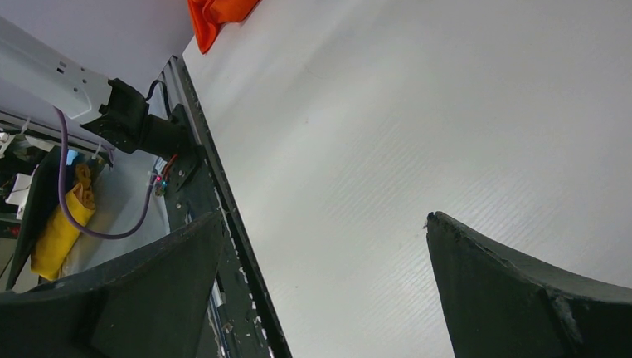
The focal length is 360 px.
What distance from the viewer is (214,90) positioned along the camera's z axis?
2.048ft

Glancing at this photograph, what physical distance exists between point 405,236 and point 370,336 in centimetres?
8.4

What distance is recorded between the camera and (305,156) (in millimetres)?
404

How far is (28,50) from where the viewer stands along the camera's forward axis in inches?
17.41

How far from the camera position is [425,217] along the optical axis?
0.28m

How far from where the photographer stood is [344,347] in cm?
29.5

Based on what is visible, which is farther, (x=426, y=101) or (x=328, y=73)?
(x=328, y=73)

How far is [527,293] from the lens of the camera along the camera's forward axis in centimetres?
7.3

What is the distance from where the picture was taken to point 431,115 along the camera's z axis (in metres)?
0.30

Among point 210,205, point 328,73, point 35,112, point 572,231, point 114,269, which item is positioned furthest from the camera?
point 35,112

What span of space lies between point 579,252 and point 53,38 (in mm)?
915

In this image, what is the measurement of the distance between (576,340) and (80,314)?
8.7cm

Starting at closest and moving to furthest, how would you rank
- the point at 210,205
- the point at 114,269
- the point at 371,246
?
1. the point at 114,269
2. the point at 371,246
3. the point at 210,205

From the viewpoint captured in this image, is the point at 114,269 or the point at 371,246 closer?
the point at 114,269

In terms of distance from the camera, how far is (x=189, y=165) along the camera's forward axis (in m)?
0.57

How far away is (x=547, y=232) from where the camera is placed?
0.22 m

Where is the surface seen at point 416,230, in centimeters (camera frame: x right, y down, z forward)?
(8.0, 4.1, 28.2)

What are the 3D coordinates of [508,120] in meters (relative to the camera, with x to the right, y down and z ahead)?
(0.142, -0.043, 0.259)

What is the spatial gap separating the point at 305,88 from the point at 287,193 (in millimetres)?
135

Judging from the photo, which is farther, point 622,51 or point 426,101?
point 426,101

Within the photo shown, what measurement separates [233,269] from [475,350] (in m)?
0.36

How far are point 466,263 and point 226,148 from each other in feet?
1.53

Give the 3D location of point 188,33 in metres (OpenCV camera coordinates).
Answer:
(-0.288, -0.330, 0.820)
